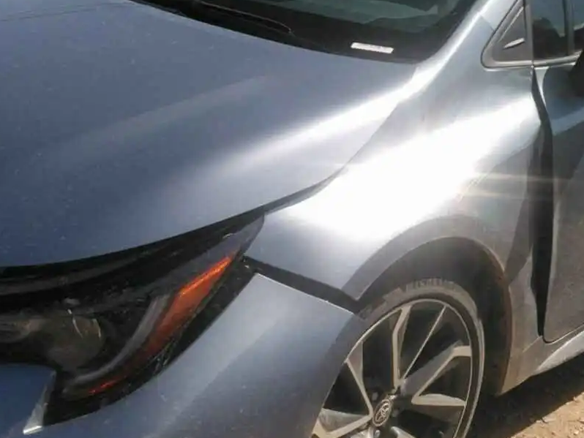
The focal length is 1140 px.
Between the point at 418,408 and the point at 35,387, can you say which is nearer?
the point at 35,387

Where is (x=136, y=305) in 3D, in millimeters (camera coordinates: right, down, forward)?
(-281, 155, 2087)

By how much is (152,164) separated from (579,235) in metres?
1.23

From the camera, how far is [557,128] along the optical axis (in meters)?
2.79

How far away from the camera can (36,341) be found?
2056 millimetres

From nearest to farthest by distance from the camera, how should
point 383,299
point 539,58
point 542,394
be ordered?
point 383,299 < point 539,58 < point 542,394

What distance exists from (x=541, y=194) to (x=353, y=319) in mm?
728

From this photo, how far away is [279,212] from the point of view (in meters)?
2.25

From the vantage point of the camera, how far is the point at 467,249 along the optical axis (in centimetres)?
258

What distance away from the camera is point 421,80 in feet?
8.43

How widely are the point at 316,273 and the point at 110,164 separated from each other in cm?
46

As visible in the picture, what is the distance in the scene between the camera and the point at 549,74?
9.25 ft

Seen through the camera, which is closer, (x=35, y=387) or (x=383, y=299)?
(x=35, y=387)

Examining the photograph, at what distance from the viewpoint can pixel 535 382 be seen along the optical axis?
3.53 metres

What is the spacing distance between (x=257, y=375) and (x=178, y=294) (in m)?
0.21

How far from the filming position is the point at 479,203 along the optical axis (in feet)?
8.48

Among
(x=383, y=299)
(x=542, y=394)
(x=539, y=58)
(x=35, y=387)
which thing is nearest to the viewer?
(x=35, y=387)

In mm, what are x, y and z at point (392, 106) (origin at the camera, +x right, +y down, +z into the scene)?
(221, -248, 2492)

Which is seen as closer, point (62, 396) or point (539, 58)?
point (62, 396)

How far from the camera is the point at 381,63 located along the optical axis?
8.59 feet

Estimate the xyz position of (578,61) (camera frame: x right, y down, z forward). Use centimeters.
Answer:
(72, -40, 285)

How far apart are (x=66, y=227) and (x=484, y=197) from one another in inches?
38.9

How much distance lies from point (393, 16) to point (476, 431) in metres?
1.23
